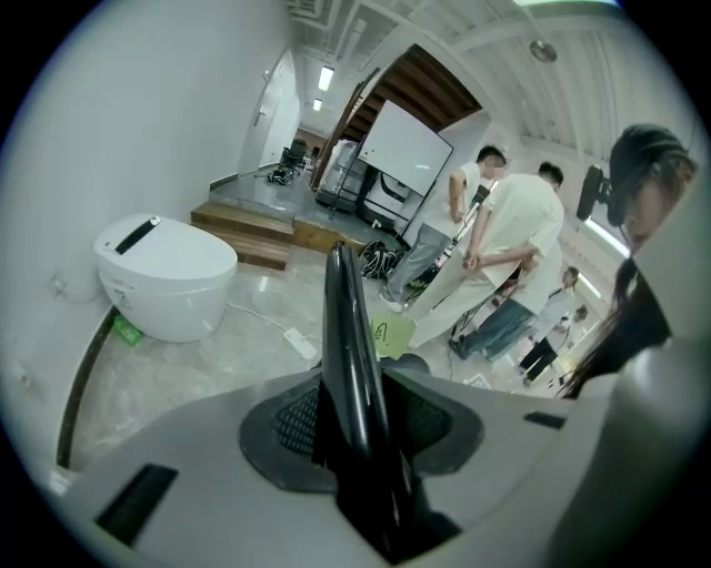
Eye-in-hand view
When the spot at pixel [258, 286] and the spot at pixel [203, 291] are compared by camera distance, the farther is the spot at pixel [258, 286].
Relative to the spot at pixel [303, 337], the spot at pixel [259, 144] is further back by 1.26 m.
The direct distance between the spot at pixel [259, 144] and the spot at pixel [229, 186] works out to 1.48 m.
